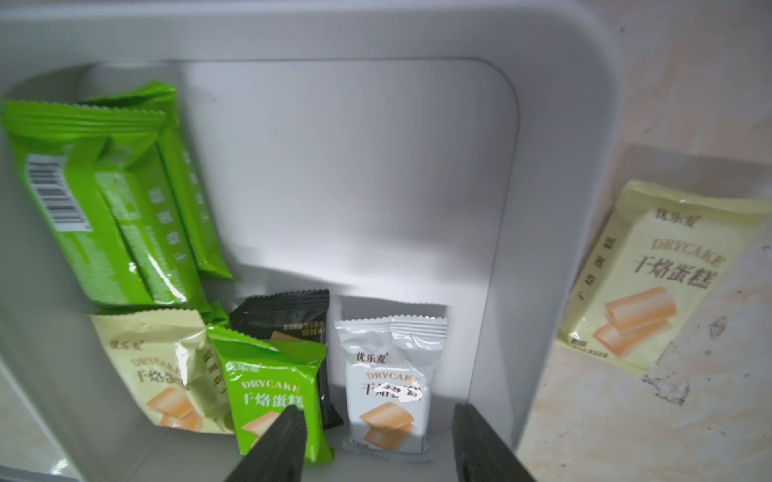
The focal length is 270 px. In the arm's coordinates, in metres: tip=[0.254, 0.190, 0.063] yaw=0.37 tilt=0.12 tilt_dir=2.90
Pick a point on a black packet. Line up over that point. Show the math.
Black packet: pixel (283, 312)
Where the gripper would land: (390, 328)
Gap right in the picture: about -0.053 m
Gap up in the picture: about 0.005 m
Picture right, in the arm's axes = (cos(yaw), sin(yaw)) = (cos(0.37), sin(0.37)) = (0.932, 0.362)
Picture up, in the arm's axes = (-sin(yaw), cos(yaw)) = (-0.362, 0.932)
Move = gap right * picture right + gap up * picture up = -0.053 * (0.932, 0.362) + 0.005 * (-0.362, 0.932) = (-0.051, -0.015) m
Goal = tip + move = (0.254, 0.190) + (-0.051, -0.015) = (0.203, 0.175) m
Distance to move = sqrt((-0.051)^2 + (-0.015)^2) = 0.053 m
Already lined up (within 0.02 m)? 0.053 >= 0.02, so no
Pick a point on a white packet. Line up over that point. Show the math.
White packet: pixel (388, 376)
Where the gripper would land: (390, 328)
Gap right in the picture: about 0.000 m
Gap up in the picture: about -0.023 m
Picture right, in the arm's axes = (cos(yaw), sin(yaw)) = (cos(0.37), sin(0.37)) = (0.932, 0.362)
Picture up, in the arm's axes = (-sin(yaw), cos(yaw)) = (-0.362, 0.932)
Move = gap right * picture right + gap up * picture up = 0.000 * (0.932, 0.362) + (-0.023) * (-0.362, 0.932) = (0.008, -0.021) m
Goal = tip + move = (0.254, 0.190) + (0.008, -0.021) = (0.262, 0.169) m
Distance to move = sqrt(0.008^2 + (-0.021)^2) = 0.022 m
Already lined up (within 0.02 m)? 0.022 >= 0.02, so no
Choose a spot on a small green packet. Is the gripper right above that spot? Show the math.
Small green packet: pixel (271, 376)
Where the gripper would land: (390, 328)
Gap right in the picture: about -0.049 m
Gap up in the picture: about -0.009 m
Picture right, in the arm's axes = (cos(yaw), sin(yaw)) = (cos(0.37), sin(0.37)) = (0.932, 0.362)
Picture up, in the arm's axes = (-sin(yaw), cos(yaw)) = (-0.362, 0.932)
Move = gap right * picture right + gap up * picture up = -0.049 * (0.932, 0.362) + (-0.009) * (-0.362, 0.932) = (-0.042, -0.026) m
Goal = tip + move = (0.254, 0.190) + (-0.042, -0.026) = (0.212, 0.164) m
Distance to move = sqrt((-0.042)^2 + (-0.026)^2) = 0.049 m
Lined up (within 0.02 m)? 0.049 >= 0.02, so no
